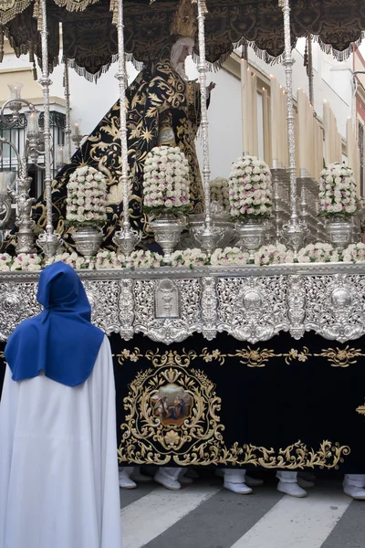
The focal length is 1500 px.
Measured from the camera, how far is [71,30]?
52.6 feet

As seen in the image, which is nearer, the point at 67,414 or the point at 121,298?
the point at 67,414

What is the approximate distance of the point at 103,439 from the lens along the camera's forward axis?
23.5 ft

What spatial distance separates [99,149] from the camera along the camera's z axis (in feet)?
43.0

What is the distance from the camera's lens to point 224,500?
34.2 feet

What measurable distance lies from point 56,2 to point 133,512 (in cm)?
421

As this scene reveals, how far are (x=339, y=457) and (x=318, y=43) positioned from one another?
20.4 feet

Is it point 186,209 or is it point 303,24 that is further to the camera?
point 303,24

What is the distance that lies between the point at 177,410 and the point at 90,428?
13.2ft

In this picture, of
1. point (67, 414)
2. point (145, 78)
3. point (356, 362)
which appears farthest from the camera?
point (145, 78)

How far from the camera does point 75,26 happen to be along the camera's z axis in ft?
52.4

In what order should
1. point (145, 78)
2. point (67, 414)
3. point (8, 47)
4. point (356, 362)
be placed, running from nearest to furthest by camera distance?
point (67, 414)
point (356, 362)
point (145, 78)
point (8, 47)

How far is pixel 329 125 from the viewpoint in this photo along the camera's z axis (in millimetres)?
13214

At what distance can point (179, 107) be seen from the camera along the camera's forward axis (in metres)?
13.2

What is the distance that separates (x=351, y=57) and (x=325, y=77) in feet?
7.71

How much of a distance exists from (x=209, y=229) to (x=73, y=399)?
14.3 feet

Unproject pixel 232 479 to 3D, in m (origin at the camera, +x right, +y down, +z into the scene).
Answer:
(0.36, 1.49, 10.87)

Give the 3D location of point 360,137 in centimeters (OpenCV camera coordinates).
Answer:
(241, -184, 2024)

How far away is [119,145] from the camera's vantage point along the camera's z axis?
13.1m

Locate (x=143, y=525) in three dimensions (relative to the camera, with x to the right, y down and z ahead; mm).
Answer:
(-244, 1582, 9432)

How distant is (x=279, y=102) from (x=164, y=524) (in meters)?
4.36

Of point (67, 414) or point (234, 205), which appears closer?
point (67, 414)

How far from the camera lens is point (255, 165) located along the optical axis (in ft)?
36.4
